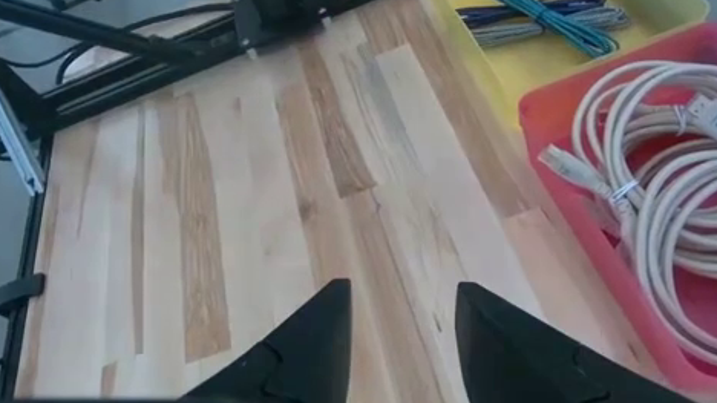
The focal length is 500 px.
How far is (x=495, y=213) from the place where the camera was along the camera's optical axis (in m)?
0.450

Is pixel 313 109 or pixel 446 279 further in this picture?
pixel 313 109

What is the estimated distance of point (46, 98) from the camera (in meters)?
0.681

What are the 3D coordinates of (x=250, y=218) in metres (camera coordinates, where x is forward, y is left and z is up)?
(0.519, 0.111, -0.018)

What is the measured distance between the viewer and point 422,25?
61.2 centimetres

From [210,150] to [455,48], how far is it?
305 millimetres

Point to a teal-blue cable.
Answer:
(550, 17)

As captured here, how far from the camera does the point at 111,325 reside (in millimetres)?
491

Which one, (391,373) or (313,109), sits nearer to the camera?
(391,373)

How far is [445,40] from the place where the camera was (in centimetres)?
58.7

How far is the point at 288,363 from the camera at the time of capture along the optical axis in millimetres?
68

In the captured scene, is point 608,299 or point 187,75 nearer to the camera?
point 608,299

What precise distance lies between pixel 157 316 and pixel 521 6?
494 millimetres

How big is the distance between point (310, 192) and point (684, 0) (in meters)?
0.386

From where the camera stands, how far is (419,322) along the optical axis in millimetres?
414

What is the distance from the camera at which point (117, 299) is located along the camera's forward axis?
1.661 ft

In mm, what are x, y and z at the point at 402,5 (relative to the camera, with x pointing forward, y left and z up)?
(643, -55, 248)

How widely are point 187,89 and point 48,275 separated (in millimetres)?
281
